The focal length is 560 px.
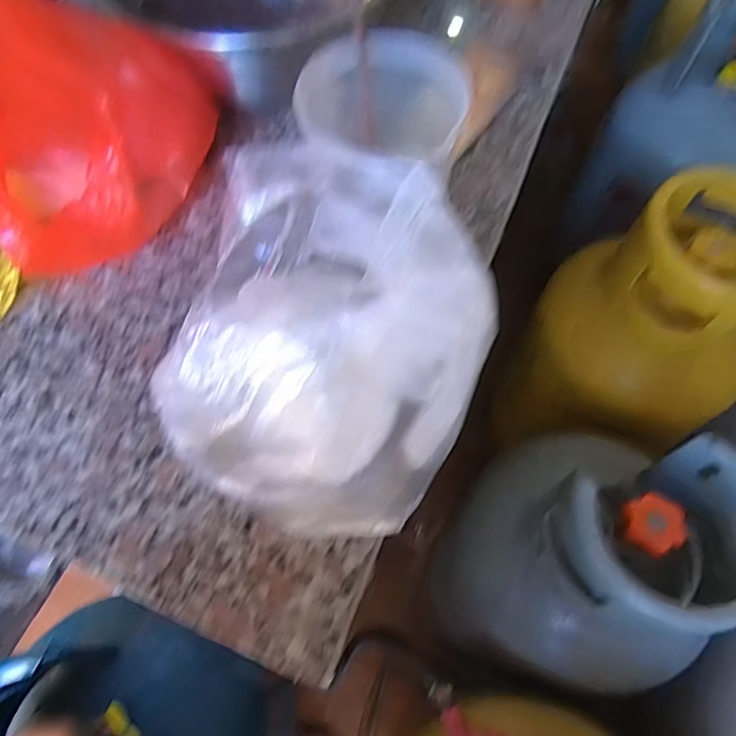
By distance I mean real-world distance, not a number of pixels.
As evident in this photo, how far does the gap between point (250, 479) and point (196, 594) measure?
9.8 cm

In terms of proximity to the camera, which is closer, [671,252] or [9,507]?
[9,507]

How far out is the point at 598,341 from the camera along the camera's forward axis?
798 mm

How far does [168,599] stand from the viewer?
367mm

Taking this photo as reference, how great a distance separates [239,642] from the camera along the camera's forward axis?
0.355 metres

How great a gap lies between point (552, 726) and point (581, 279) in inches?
22.93

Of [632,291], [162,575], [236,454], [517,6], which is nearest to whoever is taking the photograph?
[236,454]

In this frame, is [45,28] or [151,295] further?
[151,295]

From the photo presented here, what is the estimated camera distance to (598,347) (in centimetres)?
80.4

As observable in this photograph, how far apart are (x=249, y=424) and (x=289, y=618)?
0.142 metres

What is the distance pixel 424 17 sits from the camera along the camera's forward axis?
0.650 meters

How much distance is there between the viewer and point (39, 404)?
1.408 ft

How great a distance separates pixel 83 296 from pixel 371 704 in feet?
1.884

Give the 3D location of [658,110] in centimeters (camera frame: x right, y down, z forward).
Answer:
(50.6, -44.9, 99.4)

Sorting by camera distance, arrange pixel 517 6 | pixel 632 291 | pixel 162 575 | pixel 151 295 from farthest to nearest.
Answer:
1. pixel 632 291
2. pixel 517 6
3. pixel 151 295
4. pixel 162 575

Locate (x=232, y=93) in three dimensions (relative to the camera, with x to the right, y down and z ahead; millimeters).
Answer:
(-133, -266, 535)

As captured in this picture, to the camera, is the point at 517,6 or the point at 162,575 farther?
the point at 517,6

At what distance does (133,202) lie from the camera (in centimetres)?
47.5

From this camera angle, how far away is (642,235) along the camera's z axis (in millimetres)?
690

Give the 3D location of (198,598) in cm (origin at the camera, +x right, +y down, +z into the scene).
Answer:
(-11.3, 15.4, 36.9)

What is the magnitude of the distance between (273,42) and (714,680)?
88.0 centimetres

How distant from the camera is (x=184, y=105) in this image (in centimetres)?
49.5

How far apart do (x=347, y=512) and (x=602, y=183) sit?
99.2cm
